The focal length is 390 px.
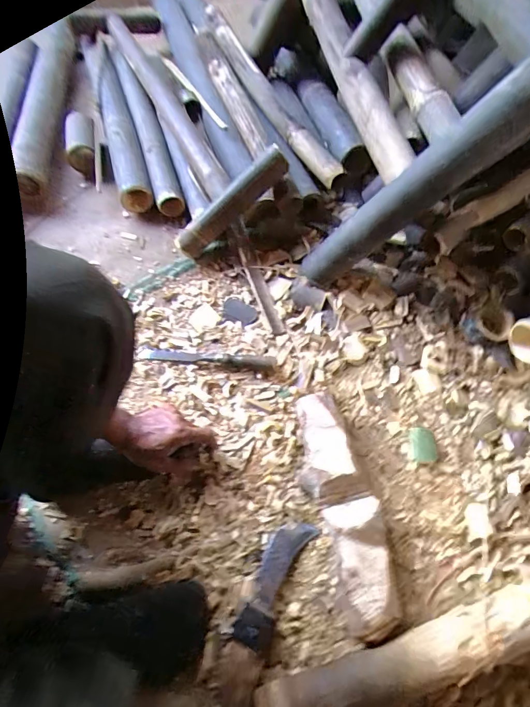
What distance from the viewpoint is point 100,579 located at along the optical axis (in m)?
0.555

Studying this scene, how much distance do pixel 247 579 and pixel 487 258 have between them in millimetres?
713

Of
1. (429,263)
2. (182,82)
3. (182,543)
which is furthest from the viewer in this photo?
(182,82)

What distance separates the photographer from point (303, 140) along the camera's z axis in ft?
2.630

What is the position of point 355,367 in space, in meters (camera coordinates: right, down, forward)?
(0.163, 0.025, 0.703)

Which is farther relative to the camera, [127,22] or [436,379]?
[127,22]

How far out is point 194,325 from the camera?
736 mm

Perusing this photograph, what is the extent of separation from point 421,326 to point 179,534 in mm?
544

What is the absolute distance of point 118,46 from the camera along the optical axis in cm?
99.8

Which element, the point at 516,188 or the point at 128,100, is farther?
the point at 128,100

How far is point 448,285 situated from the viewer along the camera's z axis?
76.0 cm

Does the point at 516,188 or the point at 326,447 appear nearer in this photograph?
the point at 326,447

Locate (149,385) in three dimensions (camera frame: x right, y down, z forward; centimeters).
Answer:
(-20.2, 5.7, 68.7)

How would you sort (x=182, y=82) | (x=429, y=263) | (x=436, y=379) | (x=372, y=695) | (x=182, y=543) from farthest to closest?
(x=182, y=82) → (x=429, y=263) → (x=436, y=379) → (x=182, y=543) → (x=372, y=695)

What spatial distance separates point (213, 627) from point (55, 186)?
36.54 inches

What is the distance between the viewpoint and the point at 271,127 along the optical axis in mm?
856

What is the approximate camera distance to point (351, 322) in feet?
2.385

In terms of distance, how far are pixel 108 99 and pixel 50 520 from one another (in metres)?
0.964

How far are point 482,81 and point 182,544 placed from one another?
2.812 feet

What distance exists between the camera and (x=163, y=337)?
0.723m

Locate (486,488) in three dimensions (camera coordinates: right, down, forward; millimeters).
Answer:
(345, 210, 608)

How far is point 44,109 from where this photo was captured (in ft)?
3.036

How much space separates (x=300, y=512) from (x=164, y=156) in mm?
779
